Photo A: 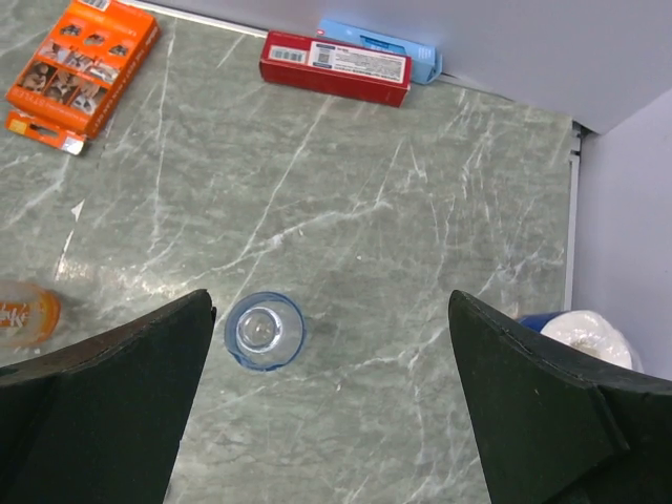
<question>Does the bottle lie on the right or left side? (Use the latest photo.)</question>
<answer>left</answer>
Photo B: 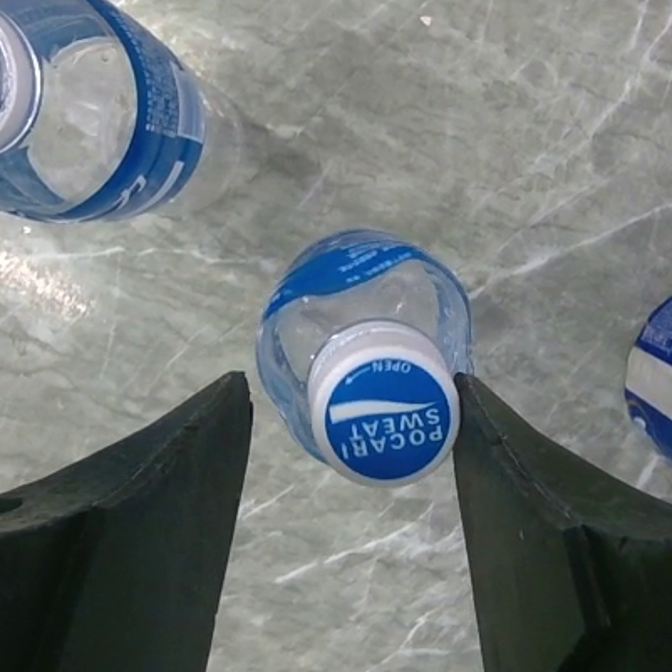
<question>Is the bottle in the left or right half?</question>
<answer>left</answer>
